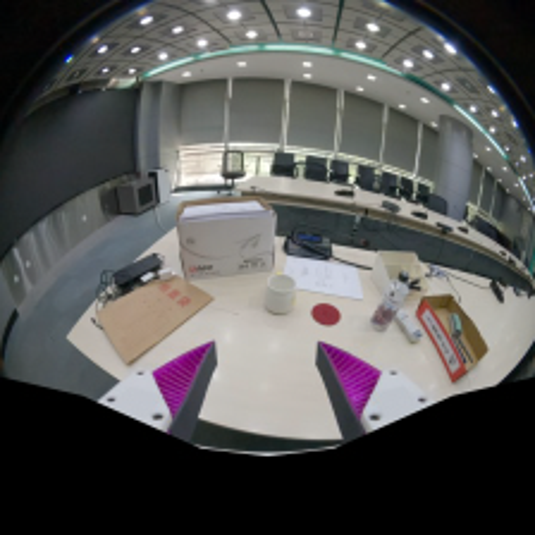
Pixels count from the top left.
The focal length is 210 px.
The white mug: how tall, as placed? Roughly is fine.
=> about 9 cm
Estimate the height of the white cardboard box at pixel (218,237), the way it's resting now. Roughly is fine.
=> about 22 cm
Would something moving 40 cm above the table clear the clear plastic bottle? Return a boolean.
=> true
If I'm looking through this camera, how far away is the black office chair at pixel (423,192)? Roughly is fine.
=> about 470 cm
